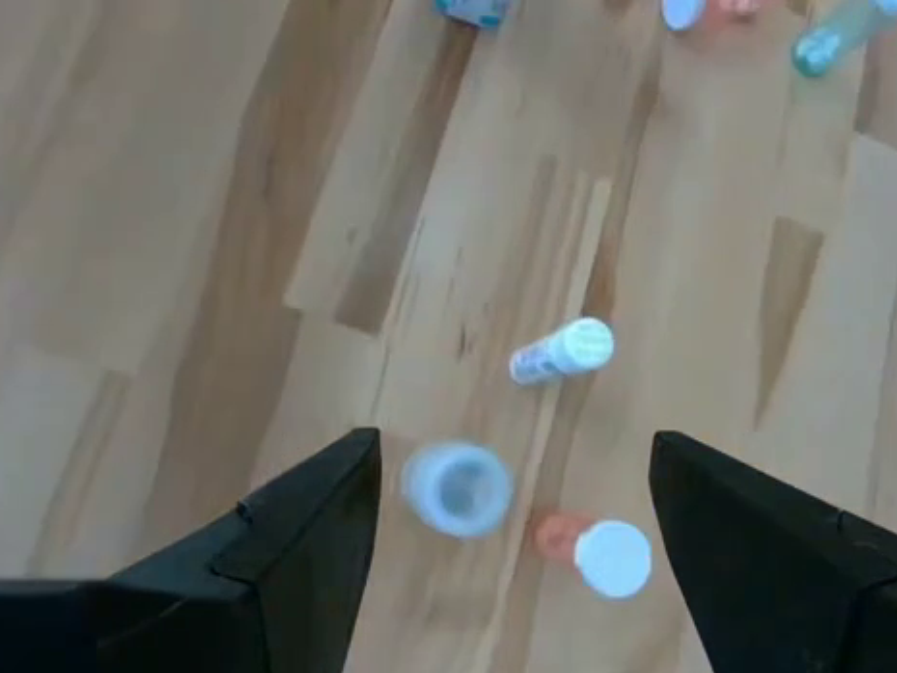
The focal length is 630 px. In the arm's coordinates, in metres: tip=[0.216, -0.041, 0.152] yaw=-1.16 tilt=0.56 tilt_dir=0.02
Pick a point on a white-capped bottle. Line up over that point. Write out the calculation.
White-capped bottle: at (571, 353)
Going straight down, the gripper lands at: (405, 461)
Error right in the picture: about 0.050 m
Error up in the picture: about 0.037 m
Picture right, in the arm's axes = (cos(yaw), sin(yaw)) = (cos(-1.16), sin(-1.16)) = (0.399, -0.917)
Picture up, in the arm's axes = (-sin(yaw), cos(yaw)) = (0.917, 0.399)
Move = error right * picture right + error up * picture up = 0.050 * (0.399, -0.917) + 0.037 * (0.917, 0.399) = (0.054, -0.031) m
Goal = tip + move = (0.216, -0.041) + (0.054, -0.031) = (0.270, -0.072) m
Length of the move = sqrt(0.054^2 + (-0.031)^2) = 0.062 m
Lined up before moving (within 0.02 m)? 0.062 >= 0.02, so no
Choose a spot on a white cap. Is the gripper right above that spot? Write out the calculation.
White cap: at (614, 546)
Going straight down, the gripper lands at: (405, 461)
Error right in the picture: about 0.067 m
Error up in the picture: about -0.031 m
Picture right, in the arm's axes = (cos(yaw), sin(yaw)) = (cos(-1.16), sin(-1.16)) = (0.399, -0.917)
Picture up, in the arm's axes = (-sin(yaw), cos(yaw)) = (0.917, 0.399)
Move = error right * picture right + error up * picture up = 0.067 * (0.399, -0.917) + (-0.031) * (0.917, 0.399) = (-0.002, -0.074) m
Goal = tip + move = (0.216, -0.041) + (-0.002, -0.074) = (0.214, -0.115) m
Length of the move = sqrt((-0.002)^2 + (-0.074)^2) = 0.074 m
Lined up (within 0.02 m)? 0.074 >= 0.02, so no
